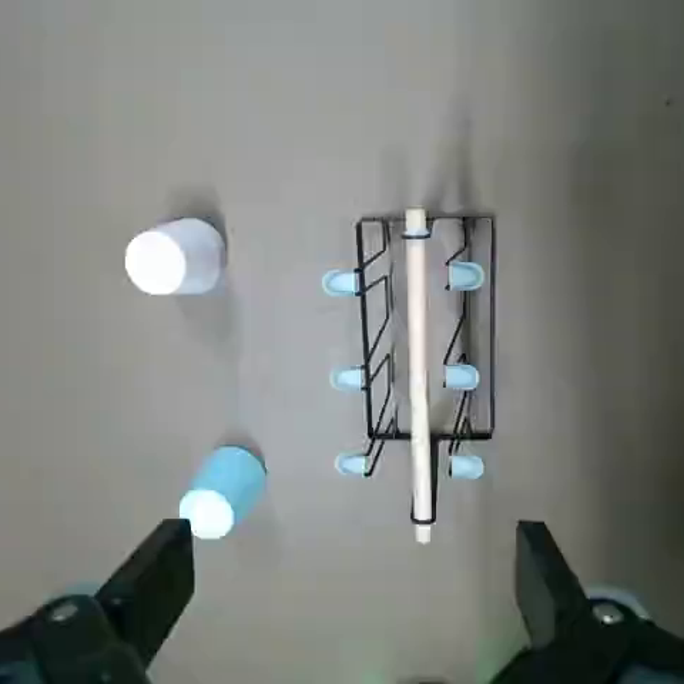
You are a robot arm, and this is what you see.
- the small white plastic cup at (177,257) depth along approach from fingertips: 13.4 inches.
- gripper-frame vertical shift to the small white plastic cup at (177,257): Up by 3.5 inches.
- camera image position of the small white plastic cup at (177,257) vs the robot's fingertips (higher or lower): Higher.
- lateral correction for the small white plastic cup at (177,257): Left.
